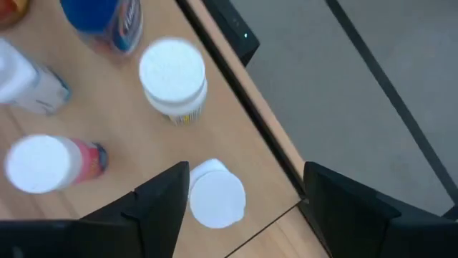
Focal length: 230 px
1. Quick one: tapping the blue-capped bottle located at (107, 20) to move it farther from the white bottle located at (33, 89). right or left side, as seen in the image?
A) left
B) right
A
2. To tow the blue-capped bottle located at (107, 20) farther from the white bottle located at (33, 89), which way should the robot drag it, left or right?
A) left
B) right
B
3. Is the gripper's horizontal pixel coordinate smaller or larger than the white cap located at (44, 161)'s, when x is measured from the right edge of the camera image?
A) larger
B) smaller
B
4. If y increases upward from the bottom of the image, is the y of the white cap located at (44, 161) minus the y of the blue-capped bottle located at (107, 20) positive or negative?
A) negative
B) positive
A
